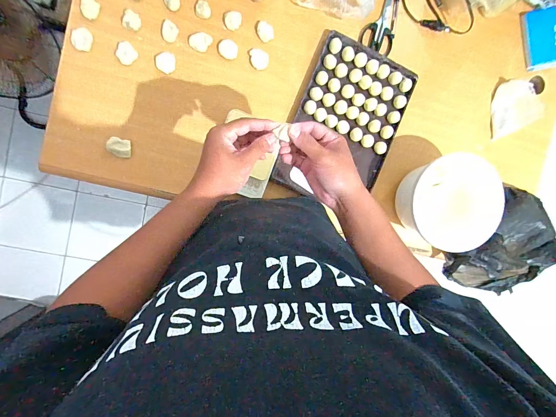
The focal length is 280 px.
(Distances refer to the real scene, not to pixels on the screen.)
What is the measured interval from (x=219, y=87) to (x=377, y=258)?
19.96 inches

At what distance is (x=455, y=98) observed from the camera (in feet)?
2.424

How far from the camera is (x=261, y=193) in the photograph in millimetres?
650

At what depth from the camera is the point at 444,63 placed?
71.8 centimetres

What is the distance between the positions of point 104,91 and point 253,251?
559 mm

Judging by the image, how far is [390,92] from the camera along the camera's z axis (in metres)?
0.673

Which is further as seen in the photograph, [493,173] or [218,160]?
[493,173]

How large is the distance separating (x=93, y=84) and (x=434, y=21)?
2.649 ft

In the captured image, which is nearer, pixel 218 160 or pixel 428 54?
pixel 218 160

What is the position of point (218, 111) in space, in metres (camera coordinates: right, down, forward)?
(-0.136, -0.222, 0.645)

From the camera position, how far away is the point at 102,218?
135.6cm

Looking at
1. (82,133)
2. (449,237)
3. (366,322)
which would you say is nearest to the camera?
(366,322)

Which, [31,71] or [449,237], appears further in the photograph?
[31,71]

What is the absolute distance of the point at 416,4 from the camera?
69.9 centimetres

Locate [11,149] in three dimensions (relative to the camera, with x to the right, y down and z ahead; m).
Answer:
(-1.226, -0.272, 1.304)

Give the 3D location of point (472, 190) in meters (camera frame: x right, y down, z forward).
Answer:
(0.440, -0.041, 0.641)

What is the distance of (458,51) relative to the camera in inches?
28.15

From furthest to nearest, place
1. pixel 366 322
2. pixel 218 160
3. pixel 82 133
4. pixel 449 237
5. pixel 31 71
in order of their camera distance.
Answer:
pixel 31 71 > pixel 449 237 > pixel 82 133 > pixel 218 160 > pixel 366 322

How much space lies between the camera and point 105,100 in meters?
0.607

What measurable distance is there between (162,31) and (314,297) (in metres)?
0.659

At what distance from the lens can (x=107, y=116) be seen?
0.609 metres

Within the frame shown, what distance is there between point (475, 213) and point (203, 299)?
66.0cm

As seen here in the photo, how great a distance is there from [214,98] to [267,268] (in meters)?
0.506
